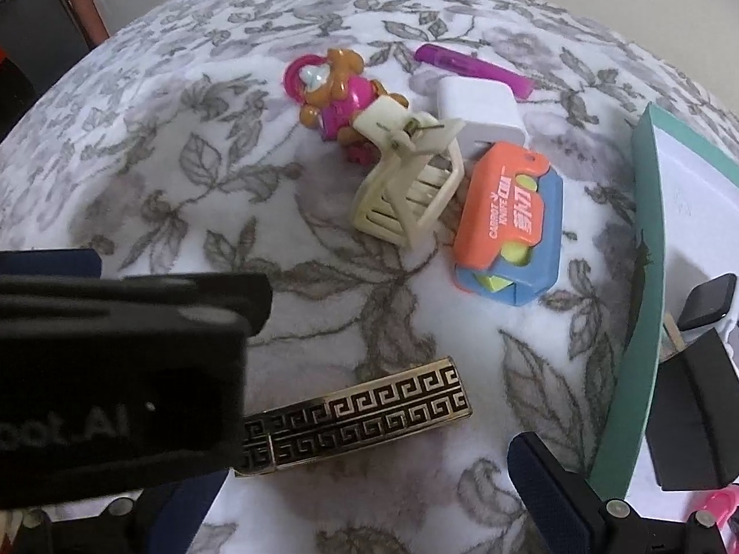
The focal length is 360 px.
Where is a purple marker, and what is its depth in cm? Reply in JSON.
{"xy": [441, 57], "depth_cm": 17.8}
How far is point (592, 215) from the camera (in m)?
0.140
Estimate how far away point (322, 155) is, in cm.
16.3
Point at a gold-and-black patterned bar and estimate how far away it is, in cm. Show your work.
Location: (393, 407)
Opposite edges: (339, 390), (356, 449)
Size in pixels = √((356 - 339)² + (449 - 390)²) = 61 px
Actual size ≈ 1.9 cm
Depth = focal length × actual size / size in pixels = 360 × 1.9 / 61 = 11.2 cm
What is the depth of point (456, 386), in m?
0.108
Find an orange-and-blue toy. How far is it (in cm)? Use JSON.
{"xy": [508, 237], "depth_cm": 11.6}
